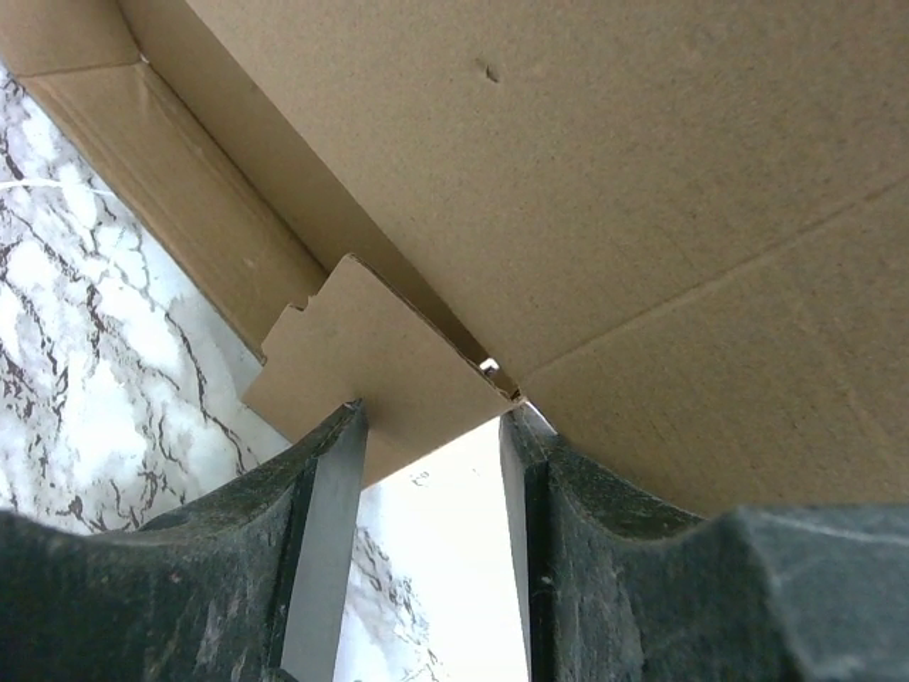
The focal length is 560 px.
[request] Is the box @ x=635, y=202 sitting left or right of the fingertips?
(a) left (b) right
[reply] (b) right
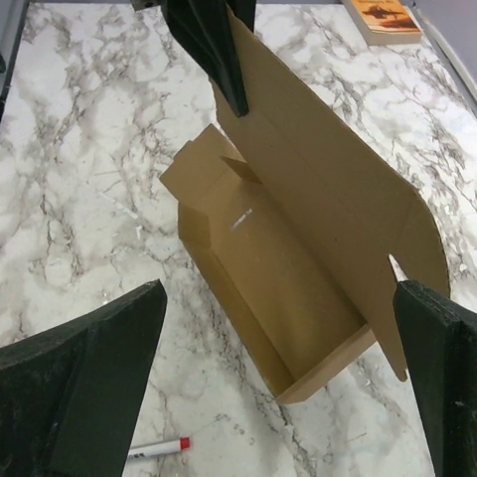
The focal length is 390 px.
[request] Is the box @ x=340, y=214 sitting left or right of the fingertips?
(a) right (b) left
[reply] (a) right
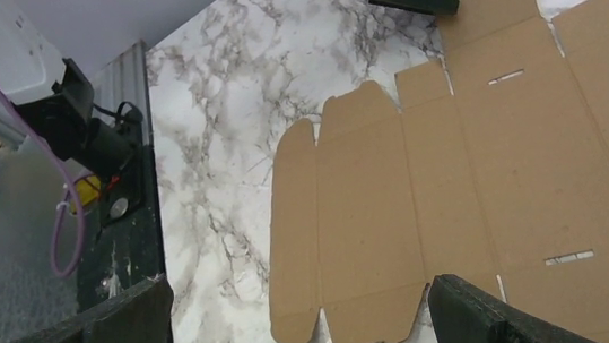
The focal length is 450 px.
[request] Is the cardboard @ x=519, y=174 sitting left or right of the fingertips?
(a) left (b) right
[reply] (b) right
